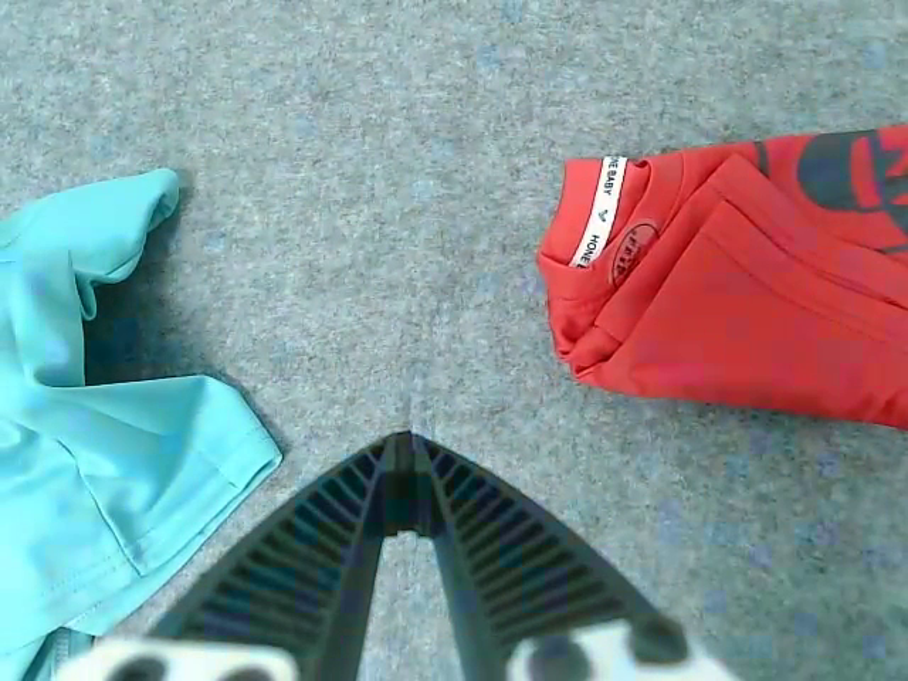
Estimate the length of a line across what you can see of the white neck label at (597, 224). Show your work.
Real size ≈ 5.4 cm
Edges: (584, 267), (618, 156)
Size in the image = sqrt((618 - 584)^2 + (267 - 156)^2) = 116 px
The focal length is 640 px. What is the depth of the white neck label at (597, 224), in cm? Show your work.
Depth = focal length * real size / size in the image = 640 * 5.4 / 116 = 29.8 cm
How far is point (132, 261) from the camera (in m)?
0.316
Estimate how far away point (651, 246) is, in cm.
27.8
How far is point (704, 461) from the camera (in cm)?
28.4
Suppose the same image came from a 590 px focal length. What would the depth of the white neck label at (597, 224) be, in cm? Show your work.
Depth = focal length * real size / size in the image = 590 * 5.4 / 116 = 27.5 cm
